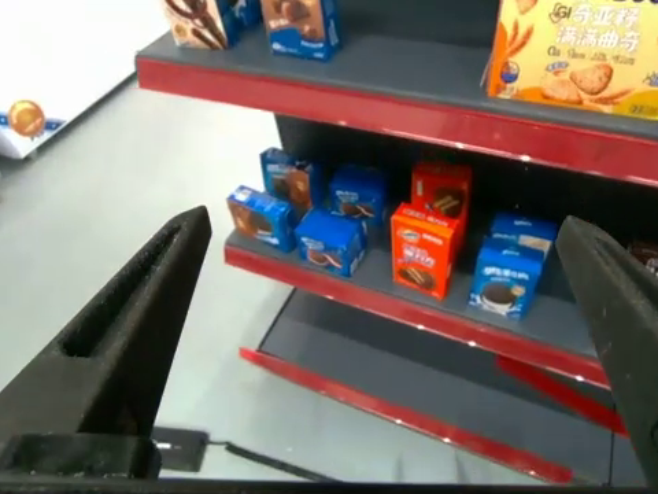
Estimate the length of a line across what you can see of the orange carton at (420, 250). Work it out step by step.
Physical size ≈ 10.6 cm
Opposite edges: (393, 245), (453, 257)
Apparent size = √((453 - 393)² + (257 - 245)²) = 61 px
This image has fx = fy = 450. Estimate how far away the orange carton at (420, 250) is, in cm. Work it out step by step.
Depth = focal length · physical size / apparent size = 450 · 10.6 / 61 = 78.2 cm
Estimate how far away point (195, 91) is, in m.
0.615
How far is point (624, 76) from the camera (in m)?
0.421
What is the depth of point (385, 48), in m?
0.579
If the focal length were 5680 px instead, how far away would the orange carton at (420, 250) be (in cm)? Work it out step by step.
Depth = focal length · physical size / apparent size = 5680 · 10.6 / 61 = 987.0 cm
